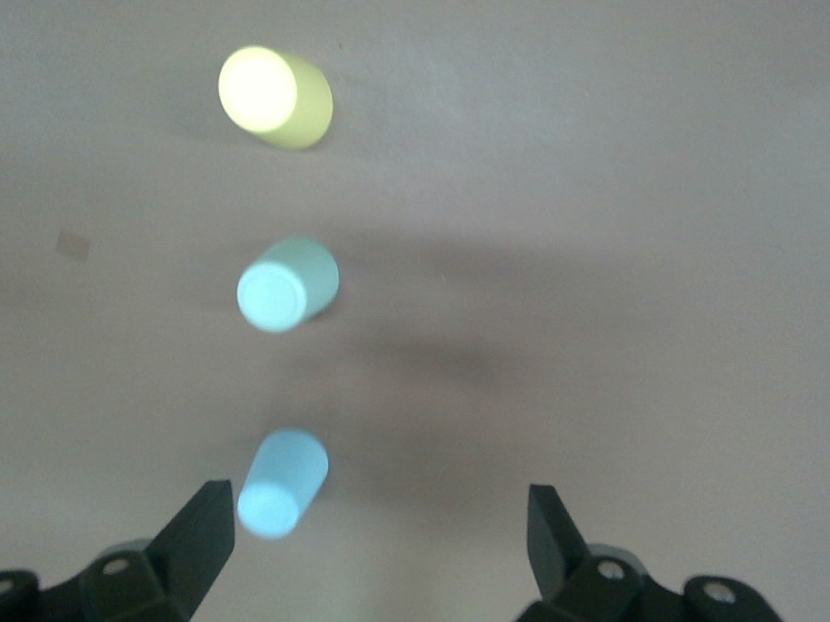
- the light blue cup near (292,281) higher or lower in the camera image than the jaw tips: Higher.
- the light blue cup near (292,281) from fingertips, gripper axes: 0.083 m left; 0.058 m up; 0.229 m forward.
